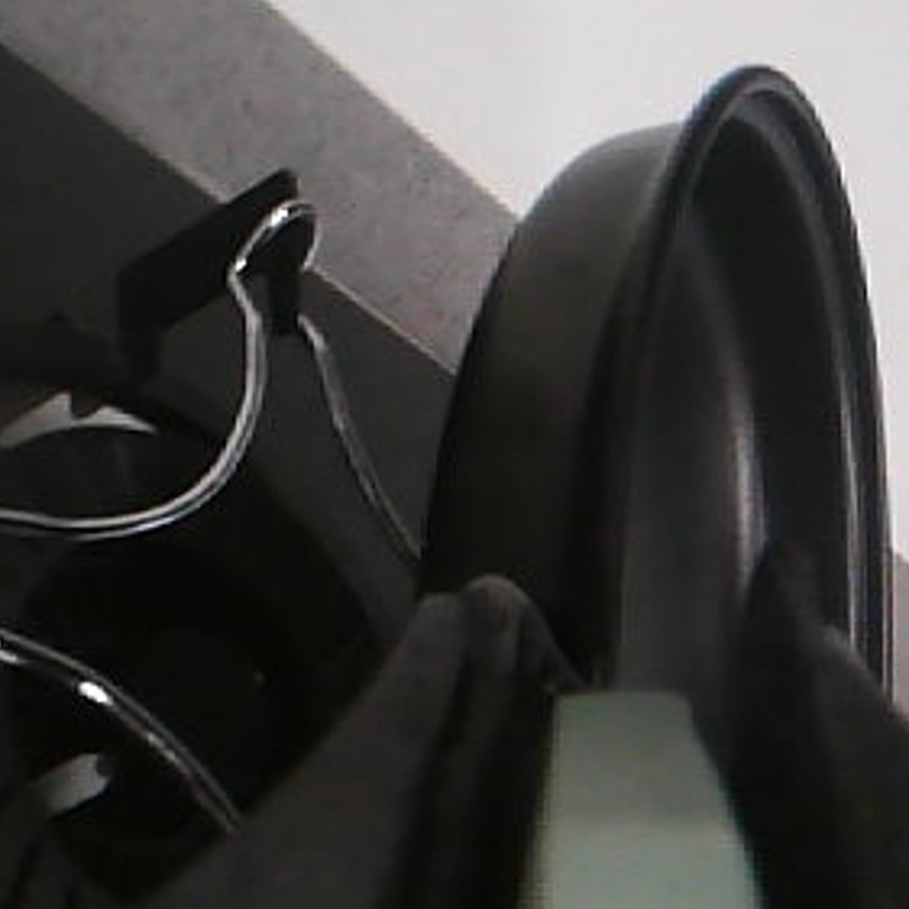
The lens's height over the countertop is 0.249 m.
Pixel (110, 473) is 0.044 m above the countertop.
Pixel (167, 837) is 0.042 m above the countertop.
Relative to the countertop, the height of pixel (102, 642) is 0.045 m.
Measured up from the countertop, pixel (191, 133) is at 0.000 m.
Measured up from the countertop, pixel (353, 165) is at 0.000 m.
